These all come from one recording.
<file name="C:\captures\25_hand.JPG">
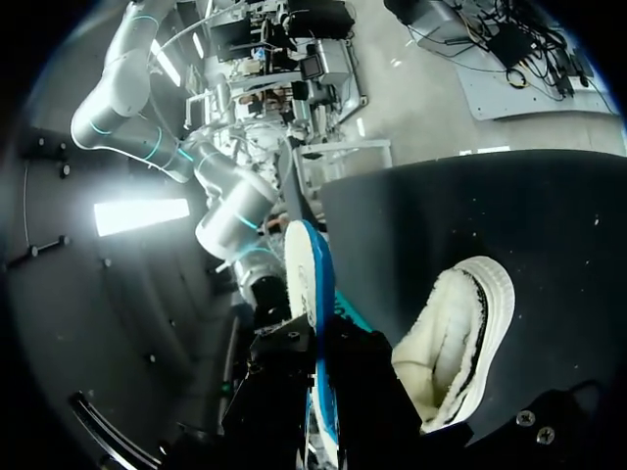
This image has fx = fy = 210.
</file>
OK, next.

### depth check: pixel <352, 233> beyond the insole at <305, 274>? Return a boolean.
True

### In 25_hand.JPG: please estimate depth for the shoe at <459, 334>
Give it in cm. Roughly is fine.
Approx. 18 cm.

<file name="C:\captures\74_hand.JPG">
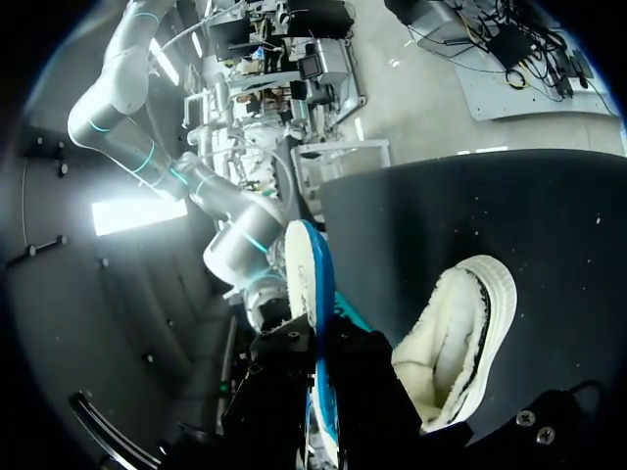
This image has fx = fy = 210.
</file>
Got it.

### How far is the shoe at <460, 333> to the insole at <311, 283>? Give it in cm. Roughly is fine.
Approx. 20 cm.

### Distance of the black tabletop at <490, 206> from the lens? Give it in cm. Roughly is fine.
Approx. 13 cm.

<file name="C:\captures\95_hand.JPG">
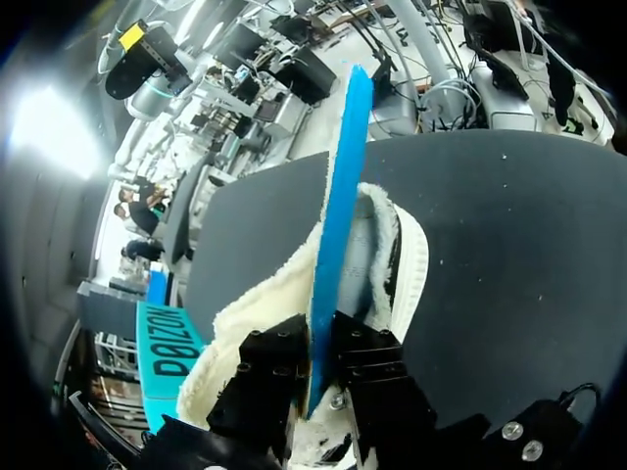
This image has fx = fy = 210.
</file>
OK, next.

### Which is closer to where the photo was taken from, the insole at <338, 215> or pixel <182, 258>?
The insole at <338, 215>.

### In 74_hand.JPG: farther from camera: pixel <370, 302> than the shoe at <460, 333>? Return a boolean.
True

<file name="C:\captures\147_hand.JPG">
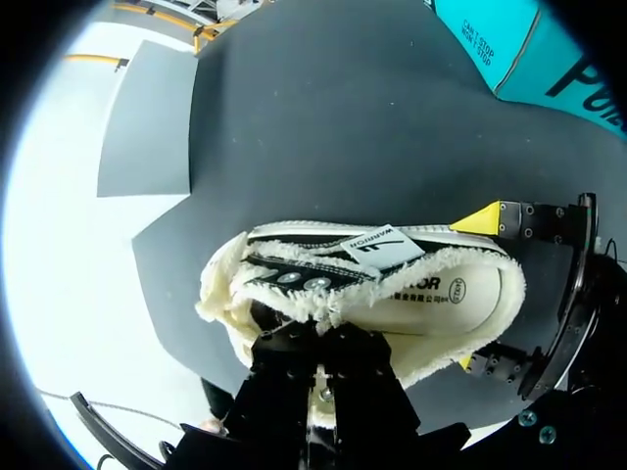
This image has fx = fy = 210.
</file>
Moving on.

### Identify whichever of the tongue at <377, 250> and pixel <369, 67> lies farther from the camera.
Pixel <369, 67>.

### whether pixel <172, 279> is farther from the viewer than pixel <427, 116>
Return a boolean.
True

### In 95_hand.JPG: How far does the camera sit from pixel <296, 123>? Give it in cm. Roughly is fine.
Approx. 169 cm.

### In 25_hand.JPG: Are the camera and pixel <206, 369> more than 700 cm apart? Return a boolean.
False

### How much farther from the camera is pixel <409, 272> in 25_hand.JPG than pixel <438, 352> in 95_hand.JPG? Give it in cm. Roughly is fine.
17 cm.

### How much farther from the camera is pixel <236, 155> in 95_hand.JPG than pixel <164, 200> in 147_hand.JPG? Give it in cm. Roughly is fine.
255 cm.

